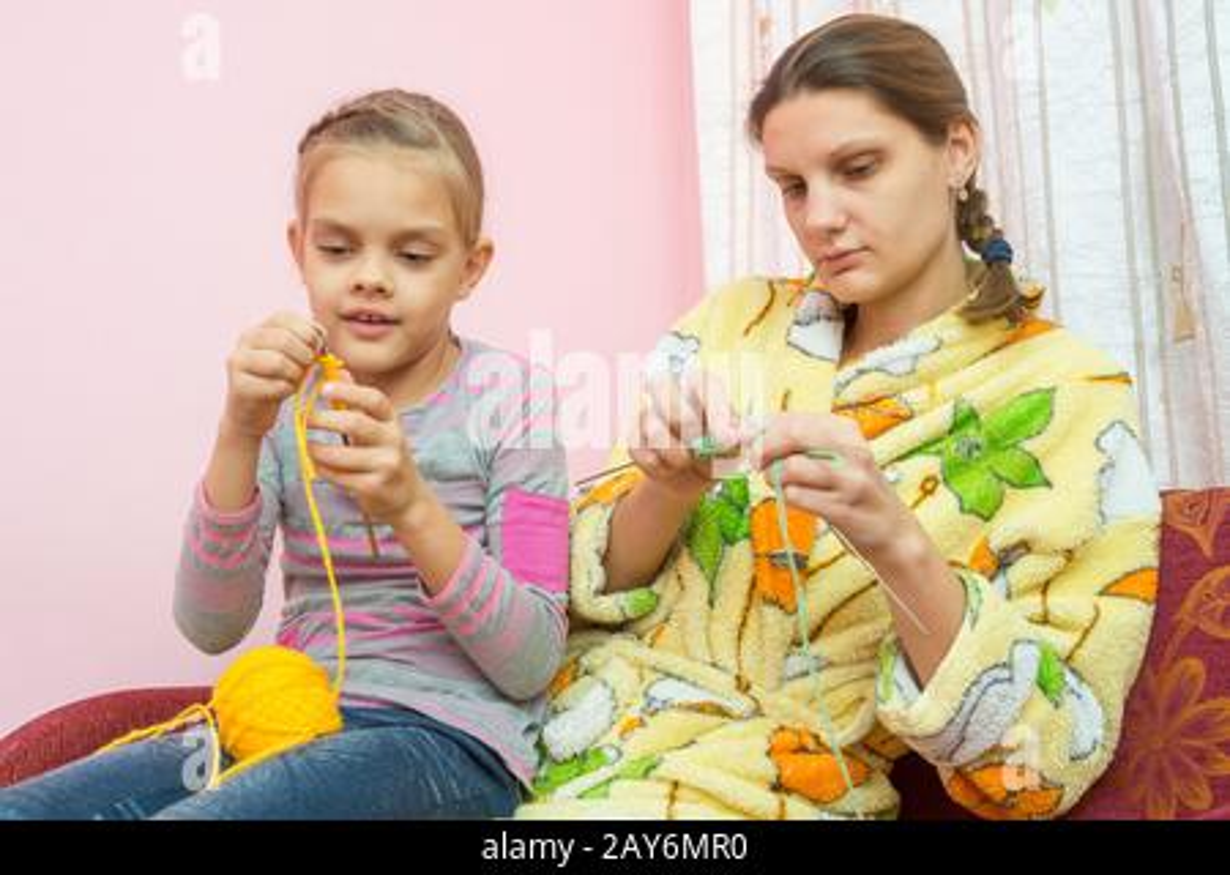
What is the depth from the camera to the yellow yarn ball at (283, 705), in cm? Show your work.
Opposite edges: (214, 722), (332, 678)
Physical size parallel to the image plane ≈ 8.9 cm
Apparent size = √((332 - 214)² + (722 - 678)²) = 126 px
Focal length ≈ 1350 px
Depth = focal length · physical size / apparent size = 1350 · 8.9 / 126 = 95.4 cm
